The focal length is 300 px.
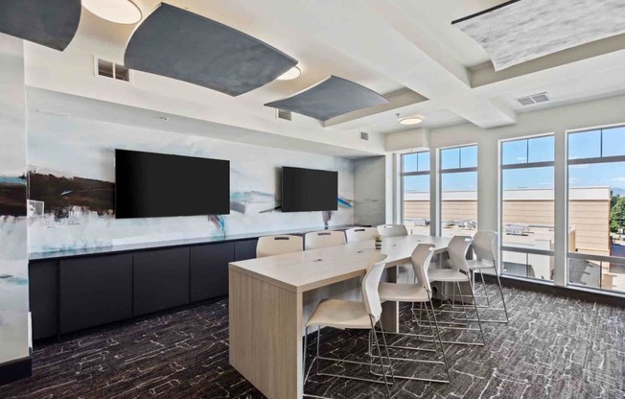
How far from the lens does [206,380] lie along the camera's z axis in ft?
7.97

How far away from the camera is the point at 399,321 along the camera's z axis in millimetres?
3543

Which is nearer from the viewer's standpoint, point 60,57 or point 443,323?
point 60,57

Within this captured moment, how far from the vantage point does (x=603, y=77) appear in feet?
11.9

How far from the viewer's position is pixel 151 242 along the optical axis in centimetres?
415

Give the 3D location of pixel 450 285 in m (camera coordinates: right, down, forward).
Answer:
(1.98, 1.23, 4.27)

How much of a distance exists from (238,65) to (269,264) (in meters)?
1.81

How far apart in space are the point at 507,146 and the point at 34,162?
7.02 m

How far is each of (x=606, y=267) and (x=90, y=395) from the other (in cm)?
654

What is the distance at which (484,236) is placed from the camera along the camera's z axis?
3.93 meters

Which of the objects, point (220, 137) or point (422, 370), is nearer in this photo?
point (422, 370)

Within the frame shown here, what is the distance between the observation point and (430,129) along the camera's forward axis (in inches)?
246

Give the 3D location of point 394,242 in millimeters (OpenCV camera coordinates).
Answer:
(1124, 585, 4074)

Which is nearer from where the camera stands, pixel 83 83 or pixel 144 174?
pixel 83 83

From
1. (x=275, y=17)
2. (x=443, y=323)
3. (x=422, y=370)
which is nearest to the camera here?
(x=275, y=17)

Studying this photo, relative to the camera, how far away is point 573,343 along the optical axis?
9.86 ft

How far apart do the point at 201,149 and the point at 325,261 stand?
3.04m

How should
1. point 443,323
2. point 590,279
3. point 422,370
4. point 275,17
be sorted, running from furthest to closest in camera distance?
point 590,279 > point 443,323 > point 422,370 > point 275,17

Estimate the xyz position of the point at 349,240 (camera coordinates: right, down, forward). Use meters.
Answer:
(0.52, 0.57, 4.18)

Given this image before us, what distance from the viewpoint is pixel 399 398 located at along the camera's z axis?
2.19 m

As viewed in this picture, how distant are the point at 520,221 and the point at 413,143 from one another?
7.78ft

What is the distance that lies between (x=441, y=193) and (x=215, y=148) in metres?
4.62

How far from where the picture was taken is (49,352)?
2891mm
